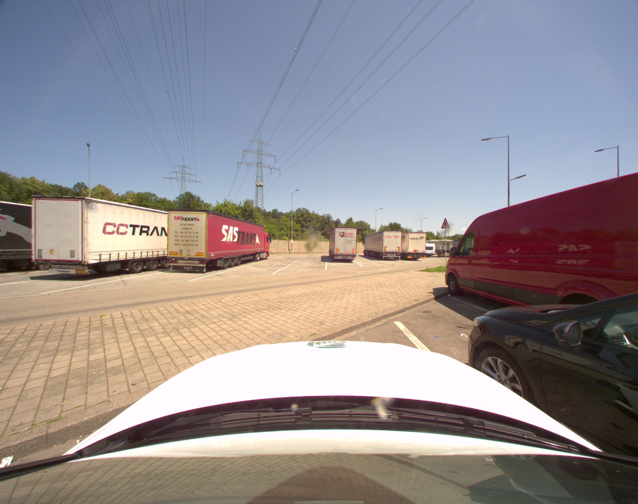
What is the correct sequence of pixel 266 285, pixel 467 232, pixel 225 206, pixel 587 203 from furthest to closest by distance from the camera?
pixel 225 206 > pixel 266 285 > pixel 467 232 > pixel 587 203

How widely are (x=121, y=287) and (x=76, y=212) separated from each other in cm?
465

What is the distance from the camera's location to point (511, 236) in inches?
209

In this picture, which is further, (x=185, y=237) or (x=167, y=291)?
(x=185, y=237)

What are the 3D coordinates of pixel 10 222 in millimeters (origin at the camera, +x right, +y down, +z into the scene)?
(-17694, -1574, 13501)

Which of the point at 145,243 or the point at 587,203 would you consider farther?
the point at 145,243

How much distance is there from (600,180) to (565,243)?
1009mm

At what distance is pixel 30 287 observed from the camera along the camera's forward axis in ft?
33.0

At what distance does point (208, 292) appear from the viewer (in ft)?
28.0

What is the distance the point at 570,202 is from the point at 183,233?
17.0 m

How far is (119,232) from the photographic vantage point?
13.3 m

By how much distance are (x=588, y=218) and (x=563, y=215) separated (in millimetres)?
441

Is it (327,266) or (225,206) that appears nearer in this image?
(327,266)

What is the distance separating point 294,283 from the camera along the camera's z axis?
10.7 m

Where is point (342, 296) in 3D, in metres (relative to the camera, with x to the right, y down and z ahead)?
(0.59, 1.38, 7.28)

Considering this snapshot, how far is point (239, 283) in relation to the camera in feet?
36.1

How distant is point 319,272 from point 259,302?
10.2m

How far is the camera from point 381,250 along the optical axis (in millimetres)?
32998

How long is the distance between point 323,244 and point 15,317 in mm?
50677

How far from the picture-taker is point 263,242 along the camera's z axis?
27.8 metres

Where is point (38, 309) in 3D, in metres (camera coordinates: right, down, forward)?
(-7.52, 1.53, 6.29)

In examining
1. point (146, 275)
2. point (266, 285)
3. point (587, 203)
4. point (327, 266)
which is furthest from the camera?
point (327, 266)

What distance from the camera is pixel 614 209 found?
3299 millimetres
